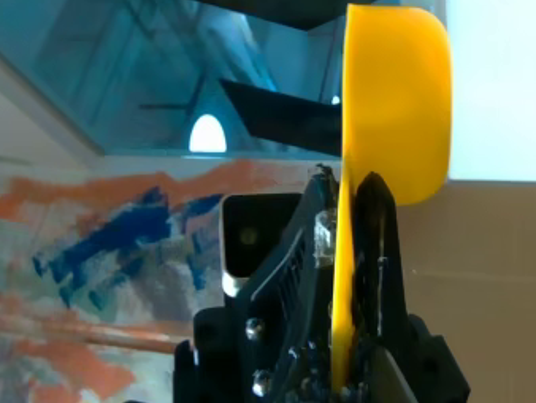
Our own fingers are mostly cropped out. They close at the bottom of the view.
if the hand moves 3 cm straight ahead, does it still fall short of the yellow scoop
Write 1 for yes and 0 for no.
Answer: 1
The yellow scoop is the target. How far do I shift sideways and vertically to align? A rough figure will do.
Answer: About 2 cm right and 5 cm up.
